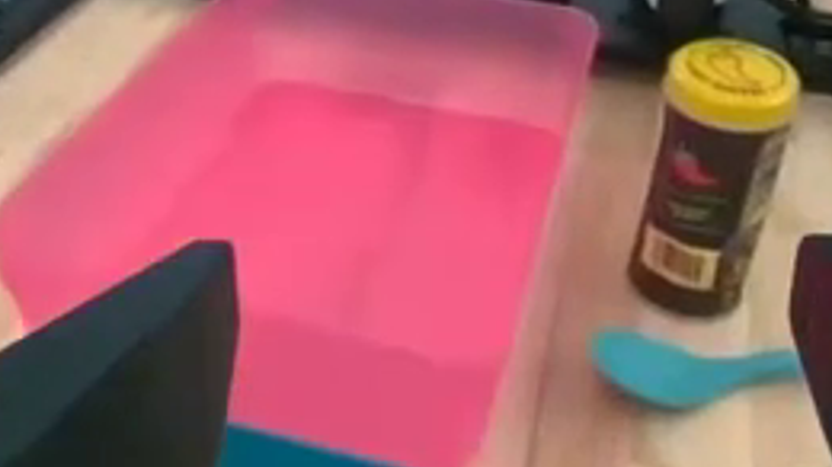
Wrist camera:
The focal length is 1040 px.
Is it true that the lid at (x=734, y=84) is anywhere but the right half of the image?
no
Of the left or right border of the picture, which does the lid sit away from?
left
